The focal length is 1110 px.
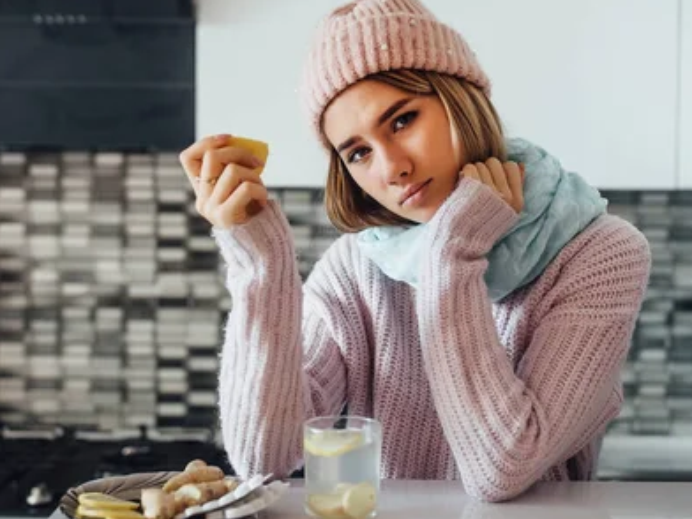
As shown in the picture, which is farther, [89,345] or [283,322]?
[89,345]

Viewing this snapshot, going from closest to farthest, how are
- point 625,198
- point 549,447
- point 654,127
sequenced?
1. point 549,447
2. point 654,127
3. point 625,198

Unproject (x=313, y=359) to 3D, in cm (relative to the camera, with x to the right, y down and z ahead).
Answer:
(-4, 13, 147)

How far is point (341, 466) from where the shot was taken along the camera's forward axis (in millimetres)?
1130

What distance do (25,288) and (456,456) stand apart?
5.39 feet

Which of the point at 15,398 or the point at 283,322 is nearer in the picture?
the point at 283,322

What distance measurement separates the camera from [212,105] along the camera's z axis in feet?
6.69

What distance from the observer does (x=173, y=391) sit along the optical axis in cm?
263

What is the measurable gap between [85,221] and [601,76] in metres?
1.26

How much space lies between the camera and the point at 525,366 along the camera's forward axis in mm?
1259

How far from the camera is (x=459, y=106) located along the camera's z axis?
133 centimetres

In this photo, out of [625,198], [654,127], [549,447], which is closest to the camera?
[549,447]

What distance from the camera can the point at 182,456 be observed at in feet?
7.79

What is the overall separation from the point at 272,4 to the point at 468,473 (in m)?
1.10

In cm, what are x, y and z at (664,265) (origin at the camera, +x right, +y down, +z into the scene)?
(74, 1, 256)

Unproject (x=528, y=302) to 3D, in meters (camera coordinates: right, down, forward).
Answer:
(0.22, 0.05, 1.36)

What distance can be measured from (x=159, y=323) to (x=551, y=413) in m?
1.55

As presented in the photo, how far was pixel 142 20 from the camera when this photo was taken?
81.3 inches

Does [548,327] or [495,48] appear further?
[495,48]

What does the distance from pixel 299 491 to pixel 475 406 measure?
23 centimetres

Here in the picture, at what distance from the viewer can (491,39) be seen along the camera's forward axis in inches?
78.7

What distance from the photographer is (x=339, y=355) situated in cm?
151

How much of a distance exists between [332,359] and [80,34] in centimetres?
100
